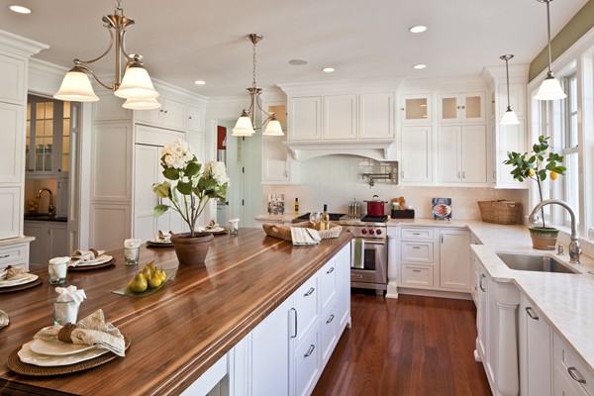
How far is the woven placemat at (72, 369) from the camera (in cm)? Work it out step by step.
Edge pixels: (6, 363), (129, 348)
True size ≈ 30.4 cm
Size in the image = √((129 − 6)² + (363 − 348)²) = 124 px
Focal length ≈ 380 px
Distance = focal length × true size ÷ size in the image = 380 × 30.4 ÷ 124 = 93.2 cm
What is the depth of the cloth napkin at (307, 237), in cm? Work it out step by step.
Edge pixels: (290, 236), (320, 236)
True size ≈ 21.8 cm
Size in the image = 320 − 290 = 30 px
Distance = focal length × true size ÷ size in the image = 380 × 21.8 ÷ 30 = 276.1 cm
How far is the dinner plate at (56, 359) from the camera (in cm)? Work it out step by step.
Edge pixels: (22, 345), (105, 353)
True size ≈ 21.2 cm
Size in the image = √((105 − 22)² + (353 − 345)²) = 83 px
Distance = focal length × true size ÷ size in the image = 380 × 21.2 ÷ 83 = 97.1 cm
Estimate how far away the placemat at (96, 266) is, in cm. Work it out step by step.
Edge pixels: (68, 270), (115, 262)
True size ≈ 24.9 cm
Size in the image = √((115 − 68)² + (270 − 262)²) = 48 px
Distance = focal length × true size ÷ size in the image = 380 × 24.9 ÷ 48 = 197.1 cm
